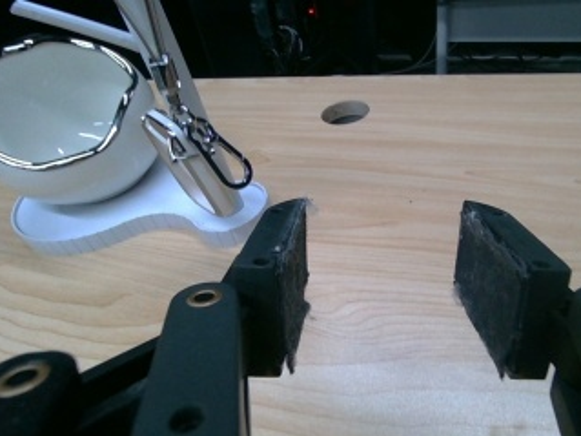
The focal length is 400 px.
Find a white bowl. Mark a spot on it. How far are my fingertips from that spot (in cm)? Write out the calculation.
Where the fingertips would meet: at (382, 241), depth ≈ 11.2 cm
White bowl: at (61, 95), depth ≈ 33.2 cm
Ahead = object depth - fingertip depth = 33.2 - 11.2 = 22.0 cm
Right of the fingertips ≈ -25.4 cm
Down from the fingertips ≈ -11.0 cm
Straight-line distance = √(ahead² + right² + down²) = √(22.0² + (-25.4)² + (-11.0)²) = 35.4 cm
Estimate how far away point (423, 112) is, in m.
0.38
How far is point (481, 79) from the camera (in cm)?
41.5
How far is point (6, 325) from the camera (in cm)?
26.1
